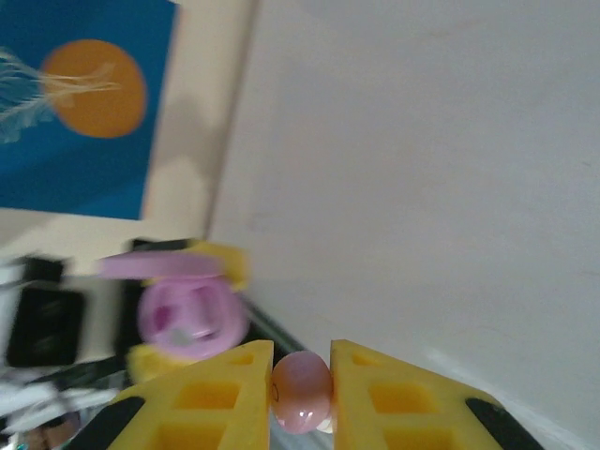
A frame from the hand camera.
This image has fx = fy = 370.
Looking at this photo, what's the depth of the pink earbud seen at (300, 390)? 3.3 in.
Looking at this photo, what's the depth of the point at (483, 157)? 13.4 in.
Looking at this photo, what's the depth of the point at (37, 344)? 7.0 in.
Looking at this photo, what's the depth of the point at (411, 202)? 15.7 in.
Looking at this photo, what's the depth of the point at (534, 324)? 11.7 in.
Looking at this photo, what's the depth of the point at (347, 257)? 18.3 in.
